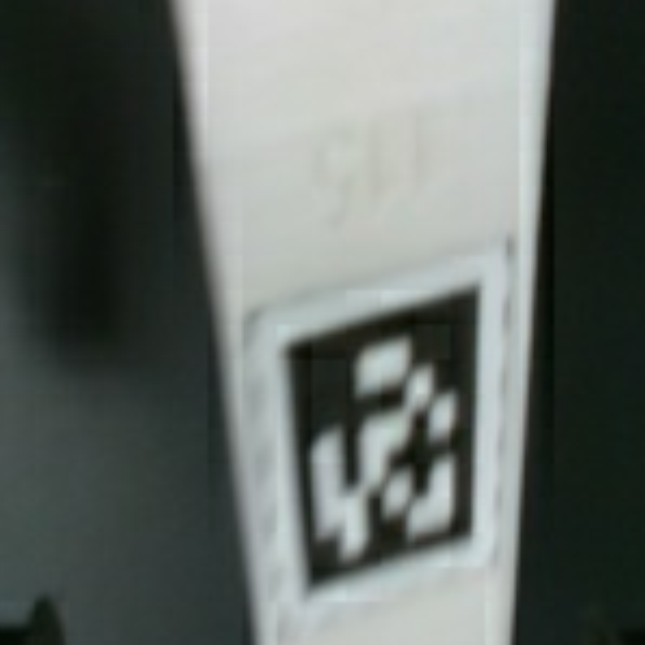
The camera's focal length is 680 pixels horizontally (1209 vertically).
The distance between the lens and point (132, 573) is 12 centimeters.
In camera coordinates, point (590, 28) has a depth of 11 centimeters.
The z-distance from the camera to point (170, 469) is 11 centimeters.
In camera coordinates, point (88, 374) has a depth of 11 centimeters.
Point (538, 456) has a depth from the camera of 13 centimeters.
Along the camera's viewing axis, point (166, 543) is 12 centimeters out.
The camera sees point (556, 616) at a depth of 15 centimeters.
